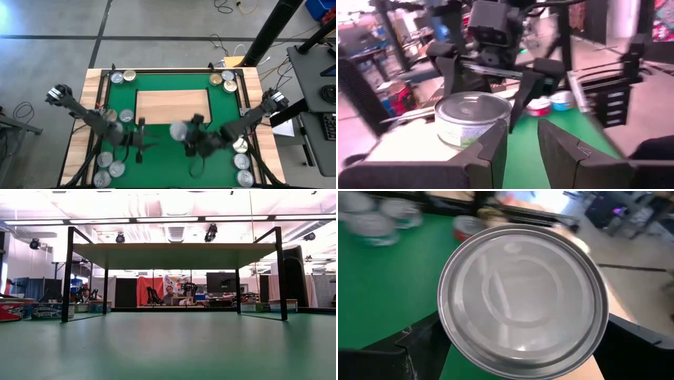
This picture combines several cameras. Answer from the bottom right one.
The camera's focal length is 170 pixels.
> whats the distance to the short round silver tin near (522, 298) from the gripper fingers
[meters] Answer in a sentence.
It's 0.026 m.
